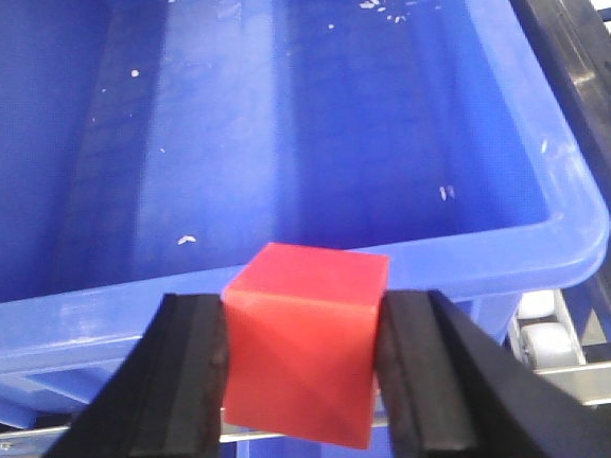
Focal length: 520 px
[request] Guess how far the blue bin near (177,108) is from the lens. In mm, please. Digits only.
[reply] 485
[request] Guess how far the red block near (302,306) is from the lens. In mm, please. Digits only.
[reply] 104
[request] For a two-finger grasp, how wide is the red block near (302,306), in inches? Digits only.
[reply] 1.2
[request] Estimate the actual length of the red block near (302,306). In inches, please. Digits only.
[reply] 1.7
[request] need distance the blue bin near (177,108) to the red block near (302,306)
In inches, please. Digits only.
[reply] 16.1
